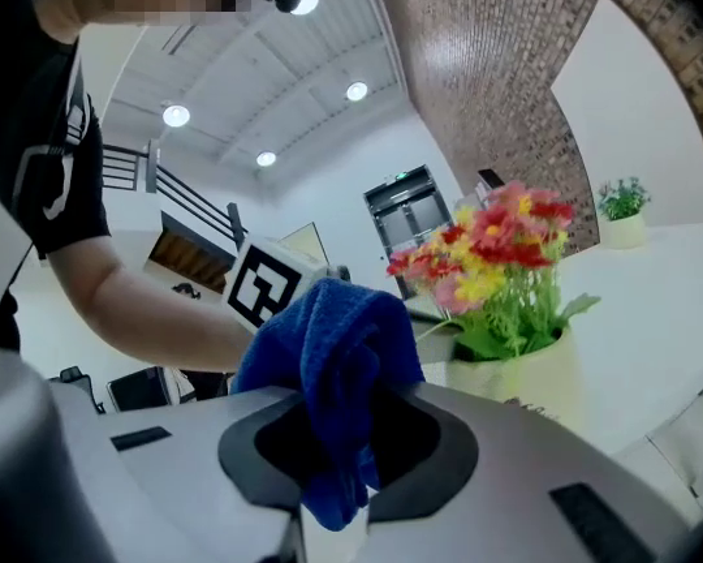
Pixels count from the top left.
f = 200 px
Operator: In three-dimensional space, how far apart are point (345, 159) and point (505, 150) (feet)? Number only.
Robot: 14.7
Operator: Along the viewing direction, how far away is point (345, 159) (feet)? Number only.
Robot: 17.2
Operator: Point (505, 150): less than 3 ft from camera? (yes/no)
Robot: no
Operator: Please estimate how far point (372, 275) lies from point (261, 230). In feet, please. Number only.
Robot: 11.8
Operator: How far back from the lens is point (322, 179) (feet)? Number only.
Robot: 18.2
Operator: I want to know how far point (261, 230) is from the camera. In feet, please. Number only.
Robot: 18.0
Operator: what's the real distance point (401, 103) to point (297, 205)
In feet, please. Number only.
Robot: 14.6
